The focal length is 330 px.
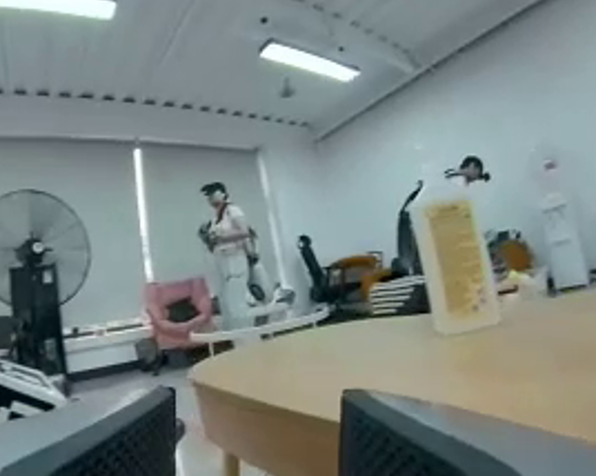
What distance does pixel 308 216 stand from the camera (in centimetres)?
473.4

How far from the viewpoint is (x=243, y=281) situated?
9.585 ft

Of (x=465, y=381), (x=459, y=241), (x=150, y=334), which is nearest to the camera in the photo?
(x=465, y=381)

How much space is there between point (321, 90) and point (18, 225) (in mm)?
3646

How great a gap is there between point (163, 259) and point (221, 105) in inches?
79.24

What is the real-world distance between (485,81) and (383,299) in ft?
8.596

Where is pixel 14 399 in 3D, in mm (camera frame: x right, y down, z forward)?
(-222, 133, 199)

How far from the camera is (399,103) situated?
4040 millimetres

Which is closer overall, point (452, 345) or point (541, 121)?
point (452, 345)

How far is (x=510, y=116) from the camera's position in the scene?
3081 millimetres

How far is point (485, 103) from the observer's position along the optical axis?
325.6 cm

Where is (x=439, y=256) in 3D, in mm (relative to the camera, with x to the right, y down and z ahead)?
(211, 29, 489)

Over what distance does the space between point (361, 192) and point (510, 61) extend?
240.3 cm

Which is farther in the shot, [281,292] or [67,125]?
[281,292]

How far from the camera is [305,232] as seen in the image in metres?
4.650

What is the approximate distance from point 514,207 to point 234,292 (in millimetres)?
2866

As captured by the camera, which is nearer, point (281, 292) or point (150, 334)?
point (150, 334)

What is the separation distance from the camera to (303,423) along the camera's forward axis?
0.997ft

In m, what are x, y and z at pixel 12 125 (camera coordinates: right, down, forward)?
(-2.846, -1.129, 2.568)

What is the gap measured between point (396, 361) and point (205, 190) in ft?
9.537

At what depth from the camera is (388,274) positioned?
3967 millimetres

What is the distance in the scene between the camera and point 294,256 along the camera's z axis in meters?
4.455

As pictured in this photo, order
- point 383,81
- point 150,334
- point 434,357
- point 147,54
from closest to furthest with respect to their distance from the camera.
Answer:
point 434,357
point 147,54
point 150,334
point 383,81
